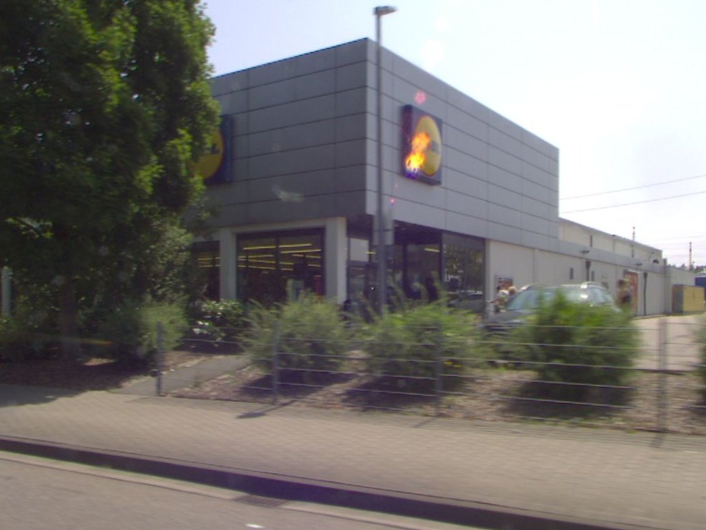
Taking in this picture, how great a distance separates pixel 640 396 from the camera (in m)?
8.31

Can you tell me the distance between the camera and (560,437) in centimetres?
712

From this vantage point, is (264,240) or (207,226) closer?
(207,226)

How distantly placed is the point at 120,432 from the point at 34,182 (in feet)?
18.5

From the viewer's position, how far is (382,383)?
31.7 ft

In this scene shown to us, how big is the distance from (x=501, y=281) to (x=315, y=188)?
9.60 metres

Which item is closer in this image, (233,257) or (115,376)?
(115,376)

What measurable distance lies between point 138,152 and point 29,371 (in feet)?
16.0

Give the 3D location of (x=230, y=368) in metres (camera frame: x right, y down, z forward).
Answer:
(-2.22, 1.80, 12.49)

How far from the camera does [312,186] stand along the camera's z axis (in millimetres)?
19589

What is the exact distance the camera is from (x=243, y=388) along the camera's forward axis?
1048cm

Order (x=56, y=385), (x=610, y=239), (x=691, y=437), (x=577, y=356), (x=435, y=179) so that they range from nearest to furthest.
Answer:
(x=691, y=437), (x=577, y=356), (x=56, y=385), (x=435, y=179), (x=610, y=239)

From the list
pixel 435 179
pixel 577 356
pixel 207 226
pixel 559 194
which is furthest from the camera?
pixel 559 194

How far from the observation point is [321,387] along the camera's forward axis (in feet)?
34.1

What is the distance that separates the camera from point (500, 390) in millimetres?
9178

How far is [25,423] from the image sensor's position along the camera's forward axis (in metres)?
8.79

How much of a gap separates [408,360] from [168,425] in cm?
320

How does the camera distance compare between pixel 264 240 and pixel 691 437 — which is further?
pixel 264 240

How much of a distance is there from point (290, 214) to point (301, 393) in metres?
10.5

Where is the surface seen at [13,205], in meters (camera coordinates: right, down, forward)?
(-5.96, -1.01, 12.26)

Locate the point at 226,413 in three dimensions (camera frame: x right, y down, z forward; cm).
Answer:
(-168, 191, 914)

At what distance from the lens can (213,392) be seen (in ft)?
35.6

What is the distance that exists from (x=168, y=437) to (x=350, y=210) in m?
11.9
